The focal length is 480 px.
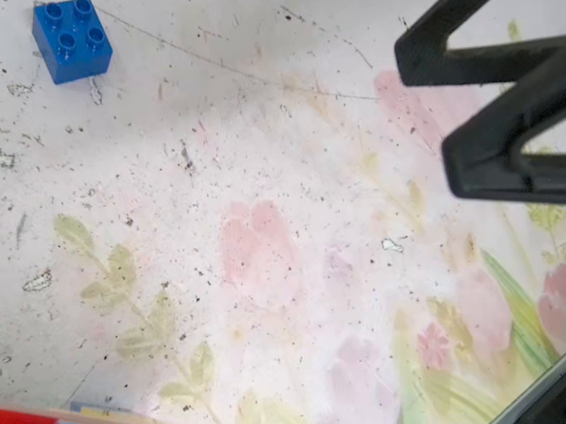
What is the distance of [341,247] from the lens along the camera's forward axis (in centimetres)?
33.0

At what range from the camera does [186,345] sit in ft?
0.84

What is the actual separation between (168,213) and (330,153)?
127 millimetres

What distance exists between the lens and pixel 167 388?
0.797 feet

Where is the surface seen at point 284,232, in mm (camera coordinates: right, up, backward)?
(-1, -13, -310)

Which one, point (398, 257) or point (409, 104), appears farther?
point (409, 104)

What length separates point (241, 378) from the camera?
26.6cm

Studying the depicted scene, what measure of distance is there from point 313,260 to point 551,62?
0.21m

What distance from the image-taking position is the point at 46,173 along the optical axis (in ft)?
0.81

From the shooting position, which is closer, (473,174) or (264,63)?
(473,174)

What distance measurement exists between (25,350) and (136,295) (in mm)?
61

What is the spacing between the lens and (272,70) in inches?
13.56

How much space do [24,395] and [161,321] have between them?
0.08 m

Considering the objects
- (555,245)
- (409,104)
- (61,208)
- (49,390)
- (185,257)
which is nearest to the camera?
(49,390)

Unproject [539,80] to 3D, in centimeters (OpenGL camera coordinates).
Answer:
(5.1, 2.4, -11.3)

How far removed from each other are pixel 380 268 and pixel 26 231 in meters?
0.23

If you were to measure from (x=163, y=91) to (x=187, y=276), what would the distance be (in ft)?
0.35

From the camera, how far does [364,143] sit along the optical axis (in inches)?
14.47

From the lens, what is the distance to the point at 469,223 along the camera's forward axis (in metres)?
0.40

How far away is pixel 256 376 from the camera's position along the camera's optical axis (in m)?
0.27

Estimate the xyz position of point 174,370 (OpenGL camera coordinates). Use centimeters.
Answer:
(-5.9, -8.0, -24.8)

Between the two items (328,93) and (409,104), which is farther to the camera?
(409,104)

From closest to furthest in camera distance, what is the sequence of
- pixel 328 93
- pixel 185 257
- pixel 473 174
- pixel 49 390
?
pixel 473 174 < pixel 49 390 < pixel 185 257 < pixel 328 93
